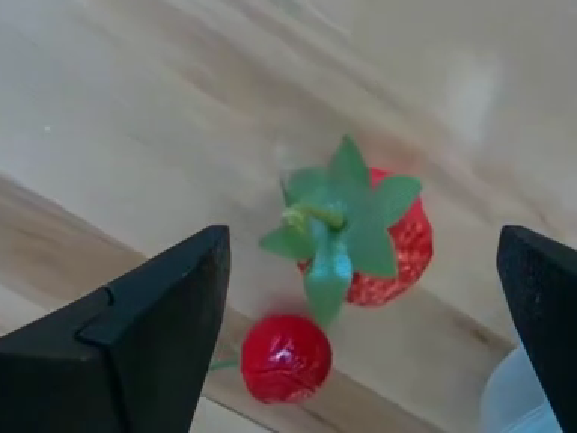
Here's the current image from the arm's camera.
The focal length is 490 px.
**Should the jaws be shifted right to match up with the small red cherry @ x=285, y=355?**
no

**Need the vertical delta between the gripper's pointing axis and the small red cherry @ x=285, y=355 in gripper coordinates. Roughly is fine. Tell me briefly.**
Moving 4 centimeters down aligns it.

